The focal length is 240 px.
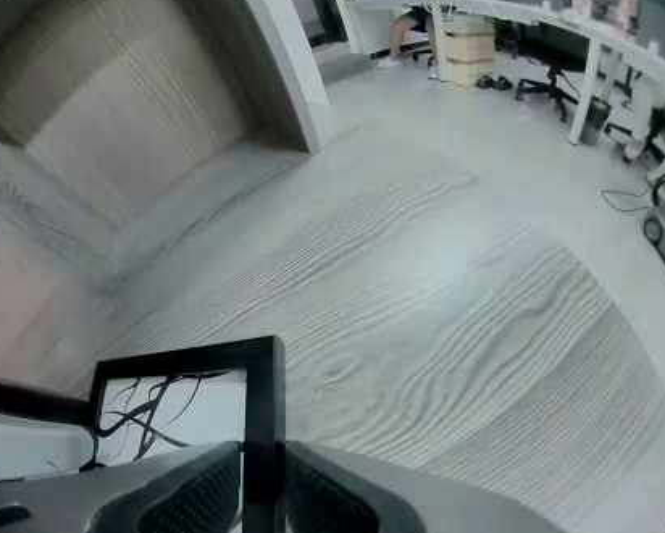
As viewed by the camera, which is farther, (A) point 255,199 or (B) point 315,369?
(A) point 255,199

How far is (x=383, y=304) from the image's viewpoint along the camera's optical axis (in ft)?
0.44

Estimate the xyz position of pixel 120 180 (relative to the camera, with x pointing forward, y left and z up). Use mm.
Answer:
(230, 249, 124)

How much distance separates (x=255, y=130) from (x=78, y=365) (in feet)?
1.14

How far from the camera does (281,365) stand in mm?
116

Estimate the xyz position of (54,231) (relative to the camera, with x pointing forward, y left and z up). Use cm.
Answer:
(14.9, 26.8, 5.6)

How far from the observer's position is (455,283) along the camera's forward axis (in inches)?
5.37

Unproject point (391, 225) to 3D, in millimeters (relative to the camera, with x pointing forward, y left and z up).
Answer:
(167, -38, 27)

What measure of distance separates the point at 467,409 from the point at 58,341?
389mm

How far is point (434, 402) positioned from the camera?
4.06 inches

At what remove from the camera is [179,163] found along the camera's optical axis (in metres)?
0.27

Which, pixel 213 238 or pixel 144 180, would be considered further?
pixel 144 180

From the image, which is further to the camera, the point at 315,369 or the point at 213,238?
the point at 213,238

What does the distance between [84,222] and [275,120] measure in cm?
25.5

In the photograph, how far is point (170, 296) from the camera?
167 mm

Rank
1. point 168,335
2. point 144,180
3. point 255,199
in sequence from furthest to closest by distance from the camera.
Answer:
point 144,180, point 255,199, point 168,335

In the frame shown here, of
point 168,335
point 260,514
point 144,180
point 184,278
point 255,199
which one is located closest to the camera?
point 260,514

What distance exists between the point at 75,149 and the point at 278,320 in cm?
30.8

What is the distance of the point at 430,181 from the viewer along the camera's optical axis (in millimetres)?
186

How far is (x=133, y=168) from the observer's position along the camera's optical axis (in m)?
0.23

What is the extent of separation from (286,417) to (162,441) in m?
0.07

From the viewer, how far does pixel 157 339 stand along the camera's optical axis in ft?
0.48

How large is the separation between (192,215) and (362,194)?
6.39 inches
